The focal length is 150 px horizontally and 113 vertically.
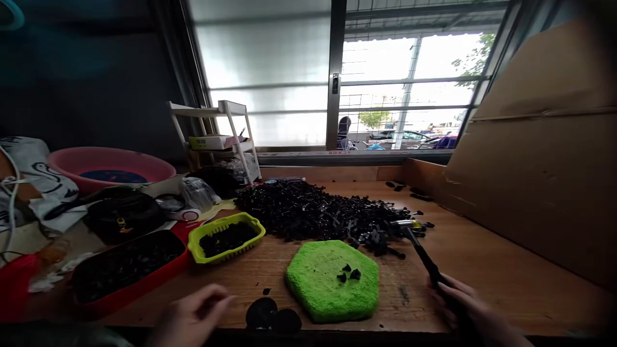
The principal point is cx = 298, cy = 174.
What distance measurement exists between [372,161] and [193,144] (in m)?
0.99

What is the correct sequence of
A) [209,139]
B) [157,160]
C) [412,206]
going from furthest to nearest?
[157,160] → [209,139] → [412,206]

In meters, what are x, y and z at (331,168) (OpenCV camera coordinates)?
(0.210, -0.050, 0.970)

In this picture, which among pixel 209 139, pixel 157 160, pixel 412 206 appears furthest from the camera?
pixel 157 160

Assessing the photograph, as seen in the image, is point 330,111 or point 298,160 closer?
point 330,111

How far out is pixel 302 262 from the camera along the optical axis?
0.35 metres

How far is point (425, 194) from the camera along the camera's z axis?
2.500ft

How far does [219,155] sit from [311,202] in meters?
0.76

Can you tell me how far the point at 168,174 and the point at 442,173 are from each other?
131.3cm

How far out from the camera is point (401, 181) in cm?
95.3

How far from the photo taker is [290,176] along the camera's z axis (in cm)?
98.6

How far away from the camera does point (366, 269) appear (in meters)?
0.32

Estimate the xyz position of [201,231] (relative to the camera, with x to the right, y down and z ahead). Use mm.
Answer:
(-296, 229, 460)

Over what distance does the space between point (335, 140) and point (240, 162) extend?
22.40 inches

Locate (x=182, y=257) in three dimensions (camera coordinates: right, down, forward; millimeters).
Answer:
(-276, 262, 358)

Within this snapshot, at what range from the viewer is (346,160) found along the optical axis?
94.4 cm

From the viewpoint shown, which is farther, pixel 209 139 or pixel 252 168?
pixel 252 168

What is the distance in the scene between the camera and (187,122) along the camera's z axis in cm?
82.0

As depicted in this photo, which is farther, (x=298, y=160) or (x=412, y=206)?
(x=298, y=160)

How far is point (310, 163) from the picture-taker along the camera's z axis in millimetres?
960

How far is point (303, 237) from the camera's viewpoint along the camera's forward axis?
1.476 ft

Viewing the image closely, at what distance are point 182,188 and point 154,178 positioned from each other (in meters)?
0.36

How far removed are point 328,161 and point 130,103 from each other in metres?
1.17
